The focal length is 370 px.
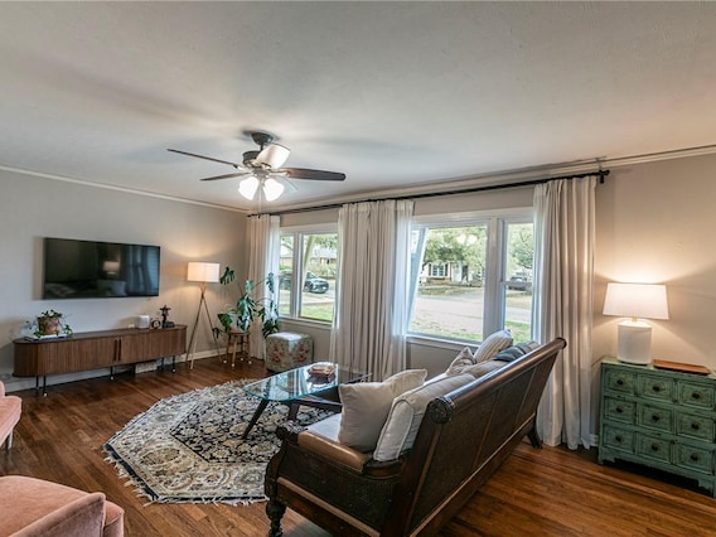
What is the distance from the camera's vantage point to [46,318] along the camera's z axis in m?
4.20

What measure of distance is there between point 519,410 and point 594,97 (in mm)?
2078

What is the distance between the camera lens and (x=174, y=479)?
2542mm

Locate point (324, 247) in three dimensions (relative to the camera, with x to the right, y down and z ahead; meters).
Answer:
(-0.51, -0.32, 5.66)

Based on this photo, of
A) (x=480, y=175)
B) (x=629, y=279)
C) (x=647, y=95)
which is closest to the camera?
(x=647, y=95)

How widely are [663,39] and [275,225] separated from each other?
17.2 feet

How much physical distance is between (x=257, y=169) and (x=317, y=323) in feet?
9.96

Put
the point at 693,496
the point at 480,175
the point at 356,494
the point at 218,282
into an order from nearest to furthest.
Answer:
1. the point at 356,494
2. the point at 693,496
3. the point at 480,175
4. the point at 218,282

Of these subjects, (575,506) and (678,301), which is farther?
(678,301)

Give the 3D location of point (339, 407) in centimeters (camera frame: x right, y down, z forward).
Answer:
(-15, 112, 296)

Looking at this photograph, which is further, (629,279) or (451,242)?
(451,242)

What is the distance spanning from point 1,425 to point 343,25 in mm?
3203

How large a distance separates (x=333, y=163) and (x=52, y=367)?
3.84 m

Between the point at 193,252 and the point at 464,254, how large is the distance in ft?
13.8

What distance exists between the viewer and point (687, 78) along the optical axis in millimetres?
1896

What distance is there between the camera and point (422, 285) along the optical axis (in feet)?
14.6

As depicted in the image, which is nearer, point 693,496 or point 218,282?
point 693,496

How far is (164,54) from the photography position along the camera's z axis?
1.84 m

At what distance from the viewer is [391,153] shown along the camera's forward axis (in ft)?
10.7

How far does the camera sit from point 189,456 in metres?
2.85

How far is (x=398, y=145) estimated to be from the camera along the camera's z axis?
3056 mm

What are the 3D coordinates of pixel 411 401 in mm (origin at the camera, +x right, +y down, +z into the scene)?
(233, 578, 1595)

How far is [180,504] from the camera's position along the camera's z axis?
229 centimetres
